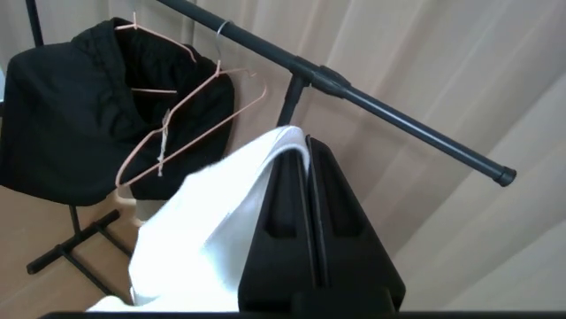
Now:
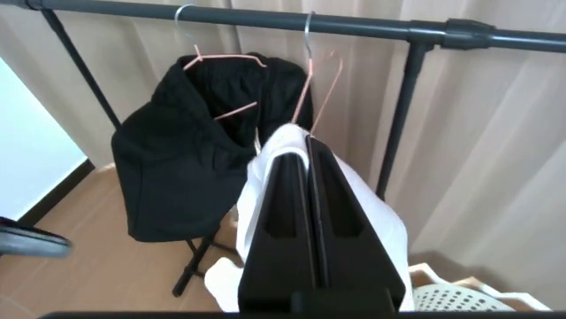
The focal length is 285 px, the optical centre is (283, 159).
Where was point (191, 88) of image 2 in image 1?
[116, 48]
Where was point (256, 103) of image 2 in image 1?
[176, 92]
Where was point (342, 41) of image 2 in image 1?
[277, 74]
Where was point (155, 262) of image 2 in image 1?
[28, 228]
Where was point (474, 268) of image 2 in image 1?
out of view
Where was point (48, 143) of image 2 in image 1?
out of view
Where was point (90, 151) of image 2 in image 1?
hidden
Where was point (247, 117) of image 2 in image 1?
[164, 100]
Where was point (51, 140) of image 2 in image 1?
out of view
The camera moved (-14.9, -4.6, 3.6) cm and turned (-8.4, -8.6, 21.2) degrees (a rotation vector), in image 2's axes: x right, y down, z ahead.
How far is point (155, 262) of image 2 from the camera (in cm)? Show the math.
Same point in image 1: (28, 228)
Lens distortion: too large to triangulate
Depth by eye ≈ 143.3 cm
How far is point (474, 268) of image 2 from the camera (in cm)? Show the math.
Same point in image 1: out of view, so can't triangulate
Depth by eye ≈ 111.6 cm
